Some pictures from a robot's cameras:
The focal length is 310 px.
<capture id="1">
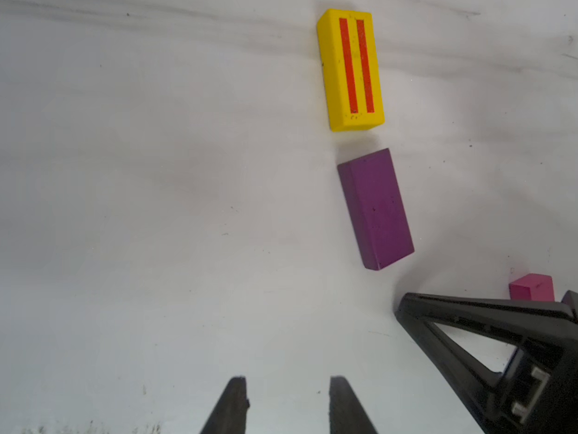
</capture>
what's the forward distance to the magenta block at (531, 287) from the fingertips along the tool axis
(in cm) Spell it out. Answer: twelve centimetres
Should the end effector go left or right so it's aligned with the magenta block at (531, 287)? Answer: right
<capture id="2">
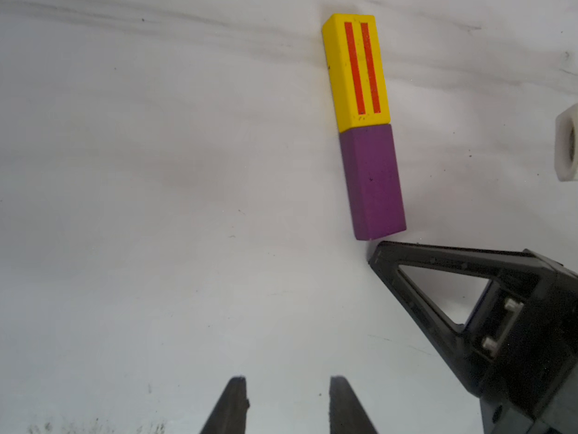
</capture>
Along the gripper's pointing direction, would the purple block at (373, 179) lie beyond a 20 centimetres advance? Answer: no
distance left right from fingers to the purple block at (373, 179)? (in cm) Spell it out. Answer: five centimetres right
